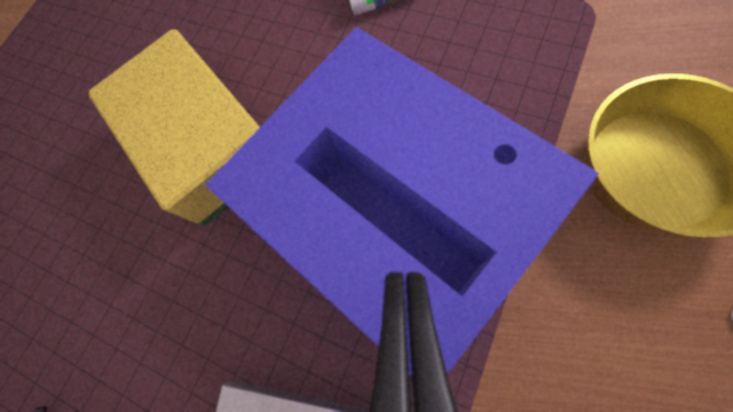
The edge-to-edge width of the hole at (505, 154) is 0.4 inches.
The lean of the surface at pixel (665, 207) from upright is 90°.
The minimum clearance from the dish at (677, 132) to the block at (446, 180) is 0.5 inches.
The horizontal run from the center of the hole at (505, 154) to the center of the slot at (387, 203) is 2.2 inches.
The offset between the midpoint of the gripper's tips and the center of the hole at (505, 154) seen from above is 2.8 inches.
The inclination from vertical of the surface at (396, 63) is 90°.
